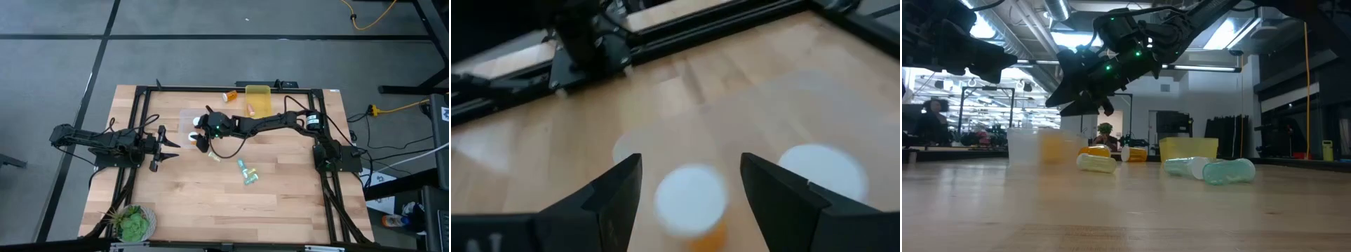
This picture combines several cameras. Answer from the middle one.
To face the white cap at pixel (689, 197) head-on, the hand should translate 0.1 inches to the left and 1.1 inches down.
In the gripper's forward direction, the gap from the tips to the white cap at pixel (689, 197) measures 0.4 inches.
